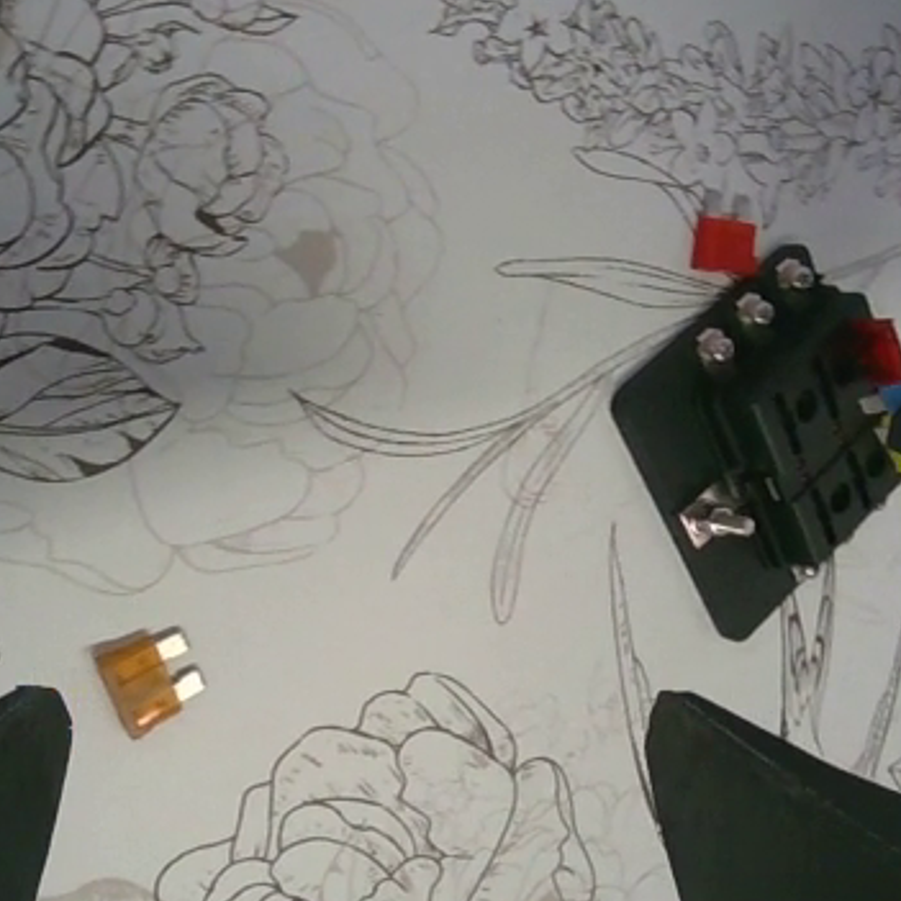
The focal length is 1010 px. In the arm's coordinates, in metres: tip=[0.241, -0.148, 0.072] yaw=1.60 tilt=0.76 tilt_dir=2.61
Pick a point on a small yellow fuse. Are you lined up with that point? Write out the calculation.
Small yellow fuse: pixel (134, 663)
Going straight down, the gripper lands at: (185, 602)
Gap right in the picture ≈ -0.011 m
Gap up in the picture ≈ -0.011 m
Picture right, in the arm's axes = (cos(yaw), sin(yaw)) = (cos(1.60), sin(1.60)) = (-0.029, 1.000)
Picture up, in the arm's axes = (-sin(yaw), cos(yaw)) = (-1.000, -0.029)
Move = gap right * picture right + gap up * picture up = -0.011 * (-0.029, 1.000) + (-0.011) * (-1.000, -0.029) = (0.011, -0.011) m
Target = tip + move = (0.241, -0.148) + (0.011, -0.011) = (0.252, -0.159) m
Length of the move = sqrt(0.011^2 + (-0.011)^2) = 0.016 m
Lined up (within 0.02 m)? 0.016 < 0.02, so yes
